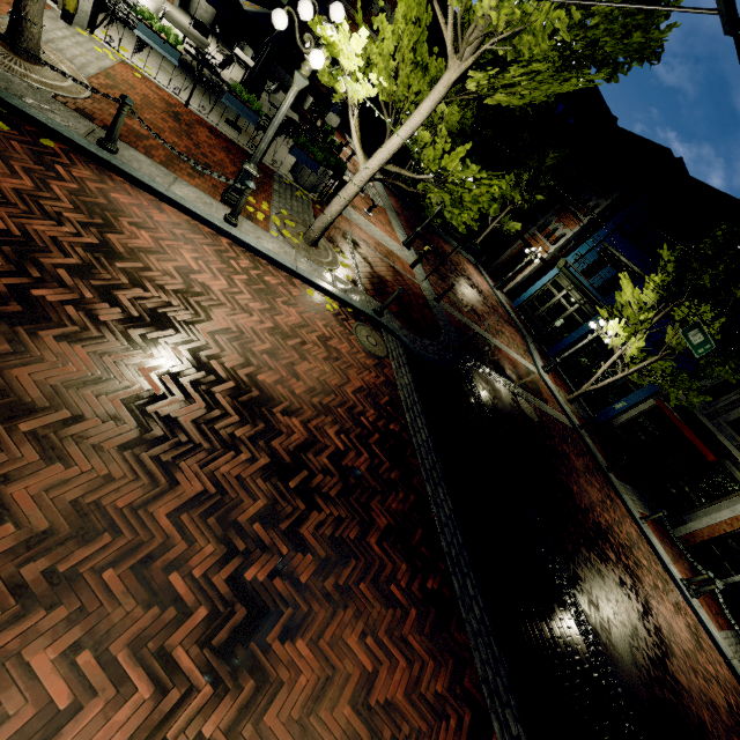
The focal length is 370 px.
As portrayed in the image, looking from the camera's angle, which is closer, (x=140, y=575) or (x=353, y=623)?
(x=140, y=575)

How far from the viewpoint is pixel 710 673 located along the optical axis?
360 inches

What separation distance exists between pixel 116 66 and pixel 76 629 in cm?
1043

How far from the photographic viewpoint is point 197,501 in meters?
3.53

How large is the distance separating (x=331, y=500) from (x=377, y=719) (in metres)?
2.07

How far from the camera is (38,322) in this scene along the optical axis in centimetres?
359

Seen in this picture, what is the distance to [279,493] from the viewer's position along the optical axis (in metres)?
4.18

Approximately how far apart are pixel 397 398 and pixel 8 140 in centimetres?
676

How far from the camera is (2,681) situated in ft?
7.09

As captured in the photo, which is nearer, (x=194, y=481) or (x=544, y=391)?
(x=194, y=481)

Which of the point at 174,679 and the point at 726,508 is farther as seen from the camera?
the point at 726,508

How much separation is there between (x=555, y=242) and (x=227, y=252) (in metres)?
24.8

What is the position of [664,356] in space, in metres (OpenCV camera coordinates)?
(12.25, -0.55, 15.41)

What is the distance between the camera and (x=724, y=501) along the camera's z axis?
48.6 feet

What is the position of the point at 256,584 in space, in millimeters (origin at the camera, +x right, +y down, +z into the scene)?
(-1051, 1979, 3414)

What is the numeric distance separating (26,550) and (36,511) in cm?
27

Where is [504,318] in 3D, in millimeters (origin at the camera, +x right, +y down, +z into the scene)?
(7731, -2953, 21234)

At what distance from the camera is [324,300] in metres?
7.83

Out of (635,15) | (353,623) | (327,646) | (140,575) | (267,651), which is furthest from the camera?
(635,15)

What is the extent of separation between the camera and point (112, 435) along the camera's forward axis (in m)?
3.39

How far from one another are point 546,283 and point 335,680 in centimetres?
2607

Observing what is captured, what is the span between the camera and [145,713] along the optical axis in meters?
2.45

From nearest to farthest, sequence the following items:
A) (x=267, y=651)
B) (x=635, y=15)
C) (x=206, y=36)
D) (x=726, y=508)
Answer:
(x=267, y=651), (x=635, y=15), (x=206, y=36), (x=726, y=508)
